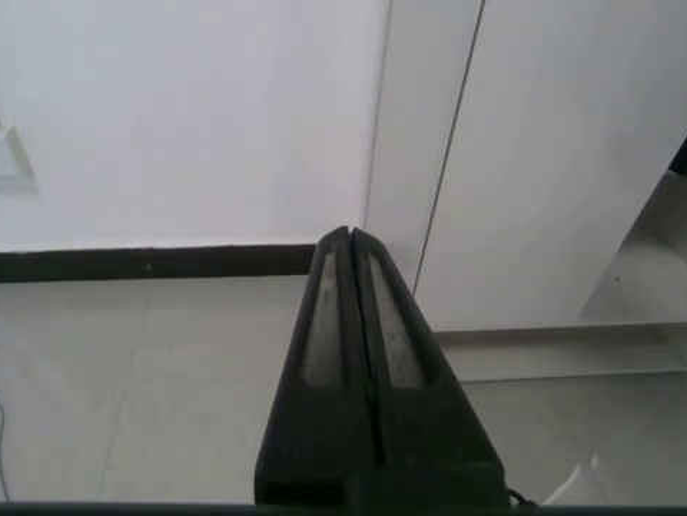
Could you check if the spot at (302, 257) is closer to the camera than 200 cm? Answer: yep
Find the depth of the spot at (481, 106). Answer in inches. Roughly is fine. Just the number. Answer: 14
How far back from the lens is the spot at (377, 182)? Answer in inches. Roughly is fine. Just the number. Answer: 24
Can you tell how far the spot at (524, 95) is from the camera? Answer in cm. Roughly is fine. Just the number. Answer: 37
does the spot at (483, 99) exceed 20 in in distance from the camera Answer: nope
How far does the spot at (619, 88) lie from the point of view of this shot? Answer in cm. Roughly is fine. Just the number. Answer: 38
